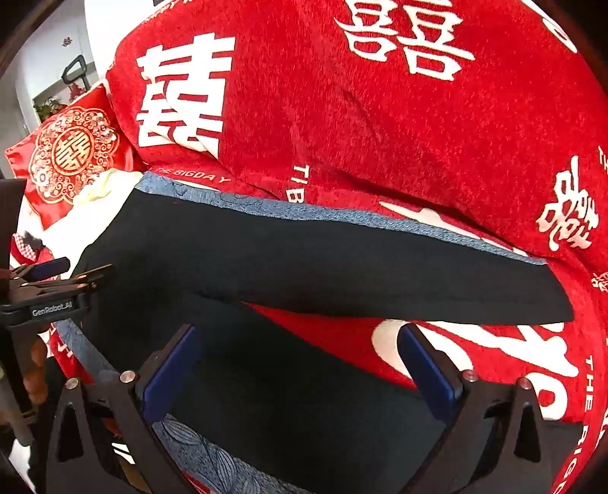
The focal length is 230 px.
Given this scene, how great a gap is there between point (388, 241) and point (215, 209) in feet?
0.868

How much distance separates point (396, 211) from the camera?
36.2cm

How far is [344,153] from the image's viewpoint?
0.359 m

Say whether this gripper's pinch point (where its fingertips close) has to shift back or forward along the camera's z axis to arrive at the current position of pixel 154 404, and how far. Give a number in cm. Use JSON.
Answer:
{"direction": "back", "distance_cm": 6.8}

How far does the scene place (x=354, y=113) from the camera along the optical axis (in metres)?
0.308

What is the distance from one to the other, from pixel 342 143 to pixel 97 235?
507 mm

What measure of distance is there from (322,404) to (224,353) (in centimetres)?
10.0

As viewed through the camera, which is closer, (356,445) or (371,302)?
(356,445)

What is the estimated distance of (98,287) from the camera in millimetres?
137

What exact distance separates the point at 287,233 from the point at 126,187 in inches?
17.82

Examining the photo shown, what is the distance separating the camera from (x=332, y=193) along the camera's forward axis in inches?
14.74

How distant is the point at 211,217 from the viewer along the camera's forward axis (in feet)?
1.124

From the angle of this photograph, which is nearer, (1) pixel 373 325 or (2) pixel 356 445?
(2) pixel 356 445

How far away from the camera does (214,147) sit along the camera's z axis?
42.5 cm

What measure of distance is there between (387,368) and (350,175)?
1.033 ft

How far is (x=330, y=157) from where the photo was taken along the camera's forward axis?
37.5cm

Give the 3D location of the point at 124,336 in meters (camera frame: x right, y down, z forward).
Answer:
(-0.212, 0.093, 0.216)

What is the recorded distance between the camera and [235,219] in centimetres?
33.9

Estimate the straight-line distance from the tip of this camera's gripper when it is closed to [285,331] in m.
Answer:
0.092

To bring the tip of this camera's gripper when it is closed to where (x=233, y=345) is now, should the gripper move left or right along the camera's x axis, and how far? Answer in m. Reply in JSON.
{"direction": "left", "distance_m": 0.062}

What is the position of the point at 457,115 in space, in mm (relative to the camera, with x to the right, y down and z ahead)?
(239, -217, 239)

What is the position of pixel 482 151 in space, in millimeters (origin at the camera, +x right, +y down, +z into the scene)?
(280, -165, 242)

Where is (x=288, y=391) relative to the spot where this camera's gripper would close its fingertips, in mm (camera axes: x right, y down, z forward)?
(-9, 74, 46)

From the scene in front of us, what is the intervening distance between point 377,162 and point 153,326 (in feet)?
1.269

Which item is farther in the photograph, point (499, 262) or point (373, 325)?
point (499, 262)

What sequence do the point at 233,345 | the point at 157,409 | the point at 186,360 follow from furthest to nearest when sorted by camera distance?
1. the point at 233,345
2. the point at 186,360
3. the point at 157,409

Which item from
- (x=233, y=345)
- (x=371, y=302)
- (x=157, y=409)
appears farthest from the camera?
(x=371, y=302)
